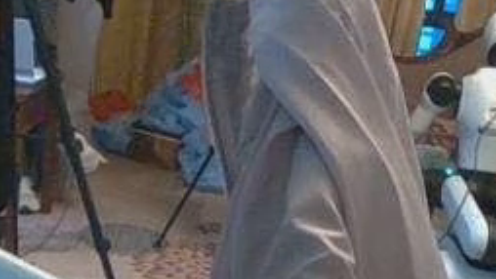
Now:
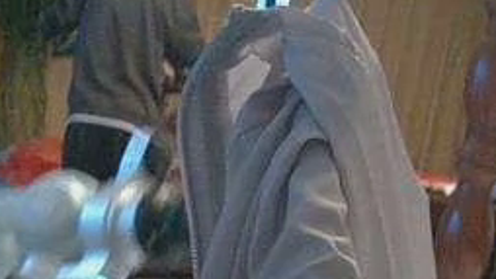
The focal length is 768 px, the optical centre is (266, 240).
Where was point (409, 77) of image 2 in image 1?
out of view
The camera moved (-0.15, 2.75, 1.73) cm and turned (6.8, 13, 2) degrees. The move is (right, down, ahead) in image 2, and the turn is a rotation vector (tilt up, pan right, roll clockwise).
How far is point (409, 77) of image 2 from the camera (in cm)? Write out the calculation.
Match in image 1: out of view, so can't triangulate
Depth ~ 546.0 cm
